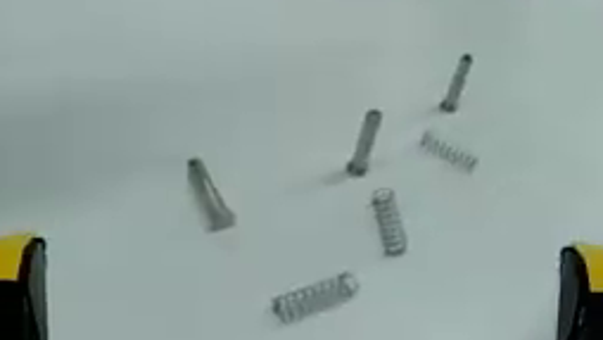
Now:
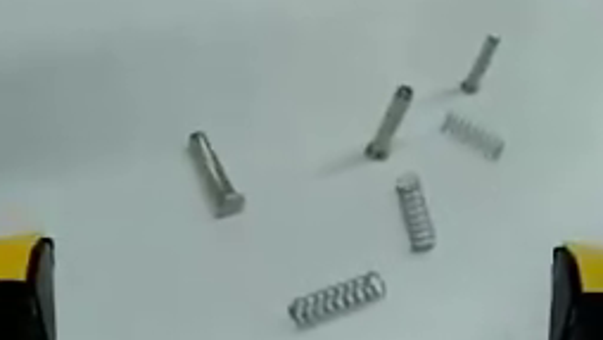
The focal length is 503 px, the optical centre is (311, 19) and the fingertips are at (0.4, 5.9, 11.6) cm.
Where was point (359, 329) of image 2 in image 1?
[335, 323]
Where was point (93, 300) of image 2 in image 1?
[95, 316]
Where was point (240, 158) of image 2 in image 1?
[229, 181]
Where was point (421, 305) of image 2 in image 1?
[394, 302]
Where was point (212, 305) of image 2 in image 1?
[205, 306]
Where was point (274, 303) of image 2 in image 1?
[259, 302]
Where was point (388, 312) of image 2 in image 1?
[361, 308]
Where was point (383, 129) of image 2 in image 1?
[360, 148]
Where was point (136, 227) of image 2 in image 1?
[138, 243]
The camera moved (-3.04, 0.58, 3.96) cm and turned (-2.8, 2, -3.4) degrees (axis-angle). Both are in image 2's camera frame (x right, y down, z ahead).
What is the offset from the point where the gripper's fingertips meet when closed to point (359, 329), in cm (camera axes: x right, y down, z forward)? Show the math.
Same point in image 1: (335, 323)
Lens distortion: too large to triangulate
Depth by eye ~ 22.4 cm
Right of the camera ~ 2.5 cm
Down from the camera ~ 16.0 cm
Offset = (right, down, depth) - fingertips = (2.5, 16.0, 22.4) - (0.4, 5.9, 11.6) = (2.1, 10.1, 10.8) cm
Would closing now pinch that exact spot? no
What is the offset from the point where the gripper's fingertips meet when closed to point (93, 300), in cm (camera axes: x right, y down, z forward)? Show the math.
Same point in image 1: (95, 316)
Lens distortion: too large to triangulate
Depth by eye ~ 20.2 cm
Right of the camera ~ -10.7 cm
Down from the camera ~ 13.7 cm
Offset = (right, down, depth) - fingertips = (-10.7, 13.7, 20.2) - (0.4, 5.9, 11.6) = (-11.1, 7.8, 8.6) cm
Would closing now pinch that exact spot? no
